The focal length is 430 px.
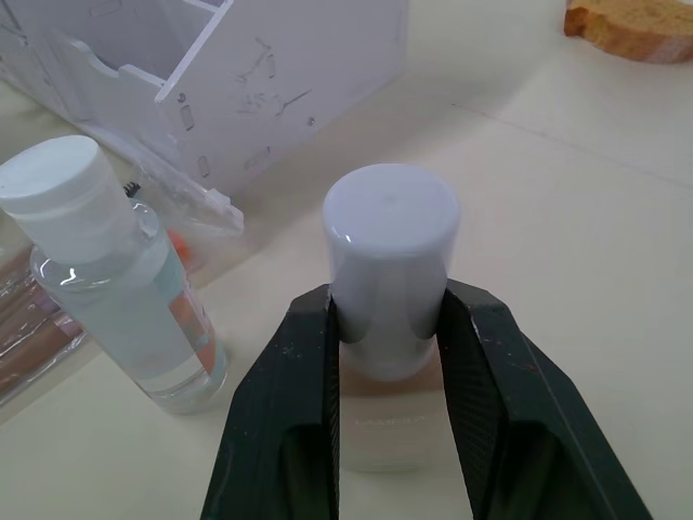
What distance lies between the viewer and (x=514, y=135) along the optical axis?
0.26 metres

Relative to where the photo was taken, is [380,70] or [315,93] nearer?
[315,93]

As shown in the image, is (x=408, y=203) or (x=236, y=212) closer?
(x=408, y=203)

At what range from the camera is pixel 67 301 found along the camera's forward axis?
10.0 centimetres

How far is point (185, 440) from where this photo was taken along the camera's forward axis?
0.482 feet

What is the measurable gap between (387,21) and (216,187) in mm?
160

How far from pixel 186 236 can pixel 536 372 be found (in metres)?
0.18

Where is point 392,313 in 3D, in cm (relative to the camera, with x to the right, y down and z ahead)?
(0.8, 1.1, 8.1)

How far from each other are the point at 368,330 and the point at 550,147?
8.45 inches

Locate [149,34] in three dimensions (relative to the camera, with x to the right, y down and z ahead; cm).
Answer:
(-12.1, -13.5, 25.8)

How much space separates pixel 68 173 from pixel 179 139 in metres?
0.11

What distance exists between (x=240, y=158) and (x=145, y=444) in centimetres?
14.3

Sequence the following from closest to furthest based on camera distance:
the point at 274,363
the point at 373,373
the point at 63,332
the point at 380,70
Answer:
the point at 274,363 < the point at 373,373 < the point at 63,332 < the point at 380,70

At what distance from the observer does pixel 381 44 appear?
28.3cm

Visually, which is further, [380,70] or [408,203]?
[380,70]

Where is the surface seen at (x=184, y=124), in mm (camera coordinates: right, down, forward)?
(-72, -58, 187)

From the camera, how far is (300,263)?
0.20 metres

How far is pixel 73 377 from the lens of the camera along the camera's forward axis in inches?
6.40

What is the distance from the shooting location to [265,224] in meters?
0.21

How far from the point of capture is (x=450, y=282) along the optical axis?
9.0 centimetres

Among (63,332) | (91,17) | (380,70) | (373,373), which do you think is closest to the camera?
(373,373)

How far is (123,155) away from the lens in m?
0.24

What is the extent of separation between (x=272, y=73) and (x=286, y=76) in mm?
12
